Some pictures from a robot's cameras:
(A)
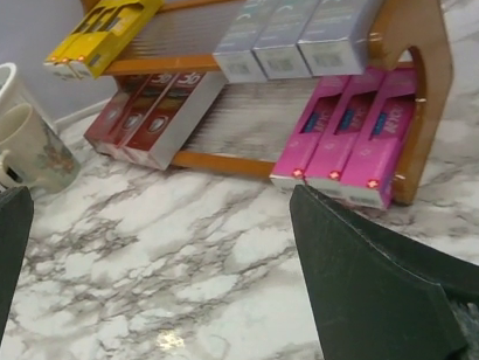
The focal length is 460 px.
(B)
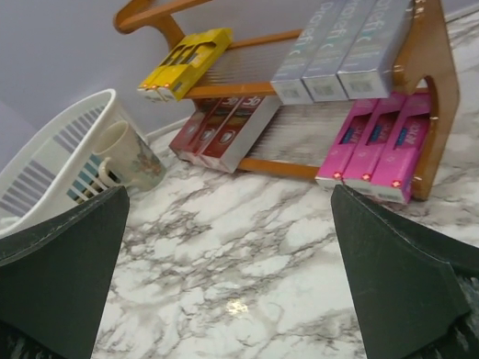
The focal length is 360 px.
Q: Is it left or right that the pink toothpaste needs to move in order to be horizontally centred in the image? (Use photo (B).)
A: left
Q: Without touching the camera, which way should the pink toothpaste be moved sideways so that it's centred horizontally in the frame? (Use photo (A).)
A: left
